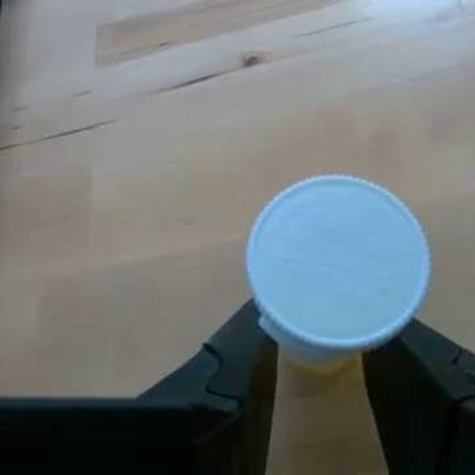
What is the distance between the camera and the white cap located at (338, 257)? 6.5 cm
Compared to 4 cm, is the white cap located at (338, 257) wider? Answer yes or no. no
